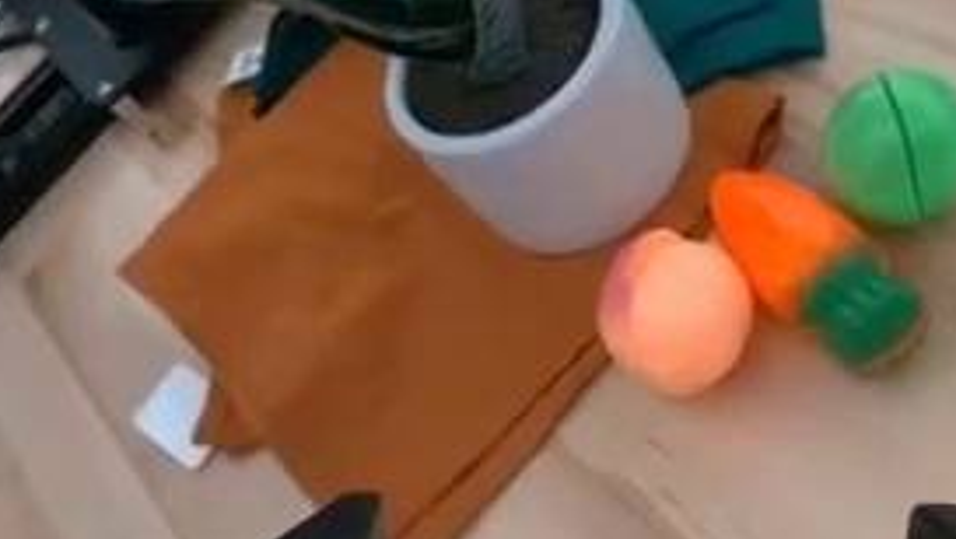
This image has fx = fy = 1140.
The peach at (674, 309) to the orange carrot at (796, 246), how far? 1.7in
How wide should I open the fingers to get around the peach? 2.1in
How far into the scene is the green ball, counting from the camera? 13.9in
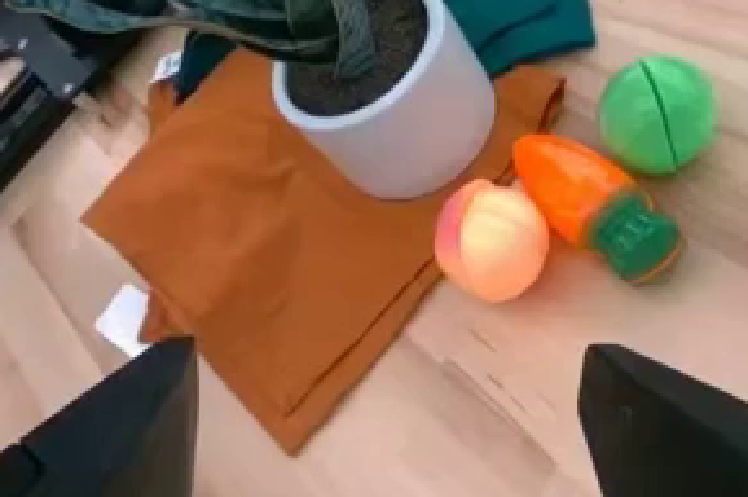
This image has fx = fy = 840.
The green ball at (658, 112) to the orange carrot at (588, 187), how far? 1.6in
How wide should I open the fingers to get around the green ball? 1.8in
How far into the scene is the green ball, counting from the camera? 13.7in
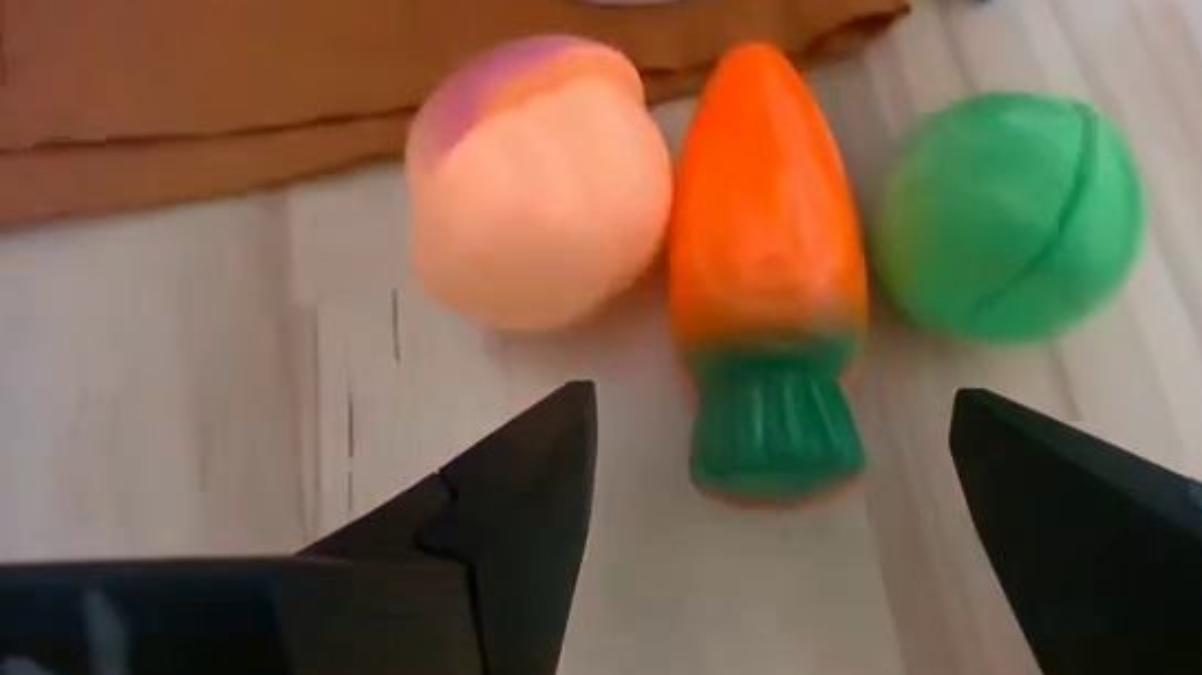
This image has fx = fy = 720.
The orange carrot at (768, 223) to the green ball at (1013, 217), how far? 1.7in
How wide should I open the fingers to get around the orange carrot? 1.4in
How far into the scene is the orange carrot, counting from the camera? 5.0in
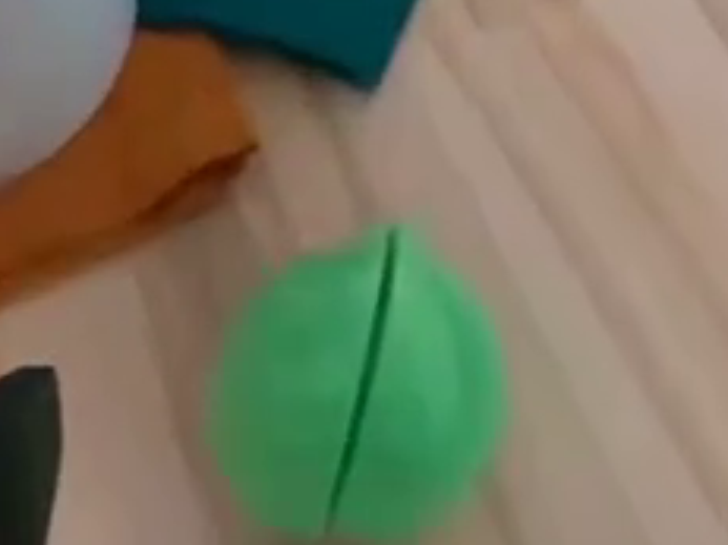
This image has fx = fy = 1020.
How wide should I open the fingers to get around the green ball-shaped toy fruit? 2.0in
How far into the scene is the green ball-shaped toy fruit, counting from the camera? 5.9in
